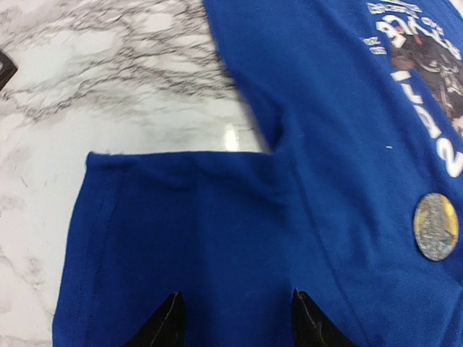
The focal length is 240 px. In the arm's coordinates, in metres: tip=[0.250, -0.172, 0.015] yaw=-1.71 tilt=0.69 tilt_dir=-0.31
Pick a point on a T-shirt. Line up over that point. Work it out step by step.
T-shirt: at (351, 84)
Spot straight below the gripper: (237, 303)
Error right in the image ≈ 0.074 m
Error up in the image ≈ 0.117 m
Image right, in the arm's axes = (cos(yaw), sin(yaw)) = (cos(-1.71), sin(-1.71)) = (-0.139, -0.990)
Image up, in the arm's axes = (-sin(yaw), cos(yaw)) = (0.990, -0.139)
Move = error right · image right + error up · image up = 0.074 · (-0.139, -0.990) + 0.117 · (0.990, -0.139) = (0.106, -0.090) m
Target = tip + move = (0.250, -0.172) + (0.106, -0.090) = (0.356, -0.262) m
Distance to move = √(0.106² + (-0.090)²) = 0.139 m
Lined up before moving (within 0.02 m)? 0.139 ≥ 0.02, so no
